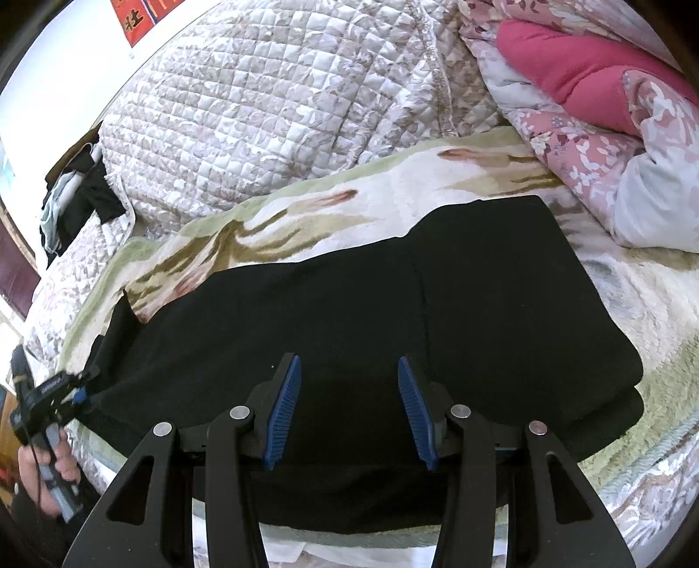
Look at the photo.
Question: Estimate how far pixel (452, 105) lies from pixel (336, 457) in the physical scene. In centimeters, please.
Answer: 50.5 centimeters

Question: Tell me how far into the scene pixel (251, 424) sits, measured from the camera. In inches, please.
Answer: 2.8 inches

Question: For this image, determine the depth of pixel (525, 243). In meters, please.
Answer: 0.136 meters

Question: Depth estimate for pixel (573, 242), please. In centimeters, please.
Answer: 15.7 centimeters

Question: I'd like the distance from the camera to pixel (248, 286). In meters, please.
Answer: 0.235 meters

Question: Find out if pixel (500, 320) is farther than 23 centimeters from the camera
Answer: No

